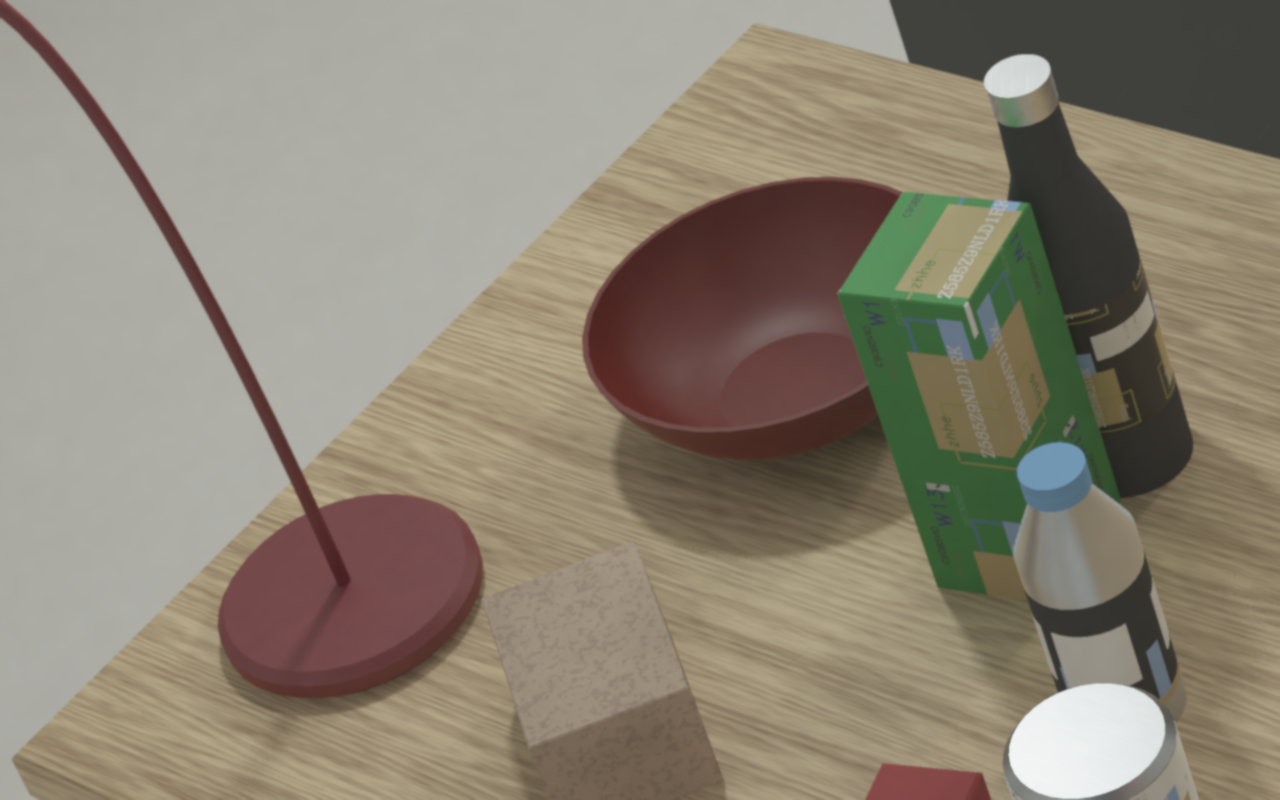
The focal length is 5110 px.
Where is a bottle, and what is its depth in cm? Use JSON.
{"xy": [1091, 582], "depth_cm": 220.7}
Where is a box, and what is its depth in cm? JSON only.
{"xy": [601, 683], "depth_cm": 230.9}
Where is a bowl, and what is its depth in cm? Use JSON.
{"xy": [741, 321], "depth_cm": 256.1}
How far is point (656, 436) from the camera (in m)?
2.463
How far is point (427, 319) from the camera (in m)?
3.790
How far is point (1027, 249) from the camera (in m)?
2.284
